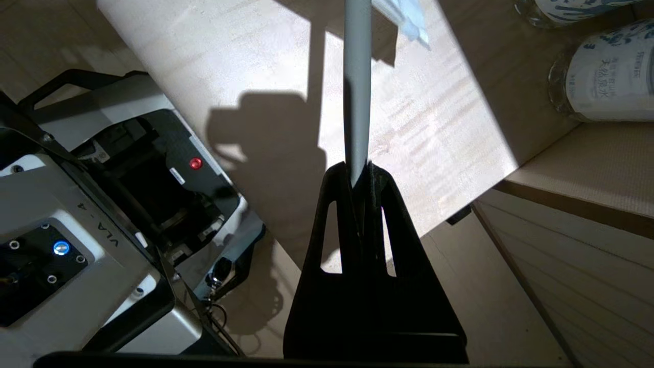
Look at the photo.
- the surface at (115, 257)/the surface at (485, 354) closer to camera: surface at (115, 257)
- depth of the surface at (402, 170) (mm): 268
- depth offset the surface at (28, 253) relative to the surface at (581, 108) (mm): 116
- camera depth of the surface at (452, 60) (mm): 259
- the surface at (553, 143) distance from viewpoint (mm): 287
